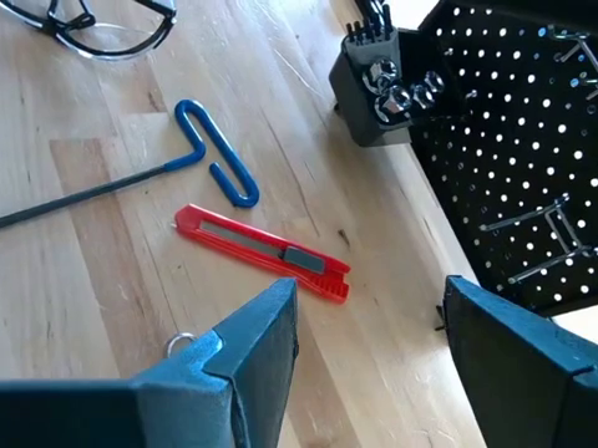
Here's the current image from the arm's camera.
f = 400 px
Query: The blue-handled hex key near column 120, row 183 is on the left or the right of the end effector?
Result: Pretty sure it's left.
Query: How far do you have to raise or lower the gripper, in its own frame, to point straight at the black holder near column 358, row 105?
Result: The gripper should go 3.1 centimetres up.
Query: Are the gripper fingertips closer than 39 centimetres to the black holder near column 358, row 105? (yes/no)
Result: yes
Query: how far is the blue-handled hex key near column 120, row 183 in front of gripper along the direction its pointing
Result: Something like 17.5 centimetres.
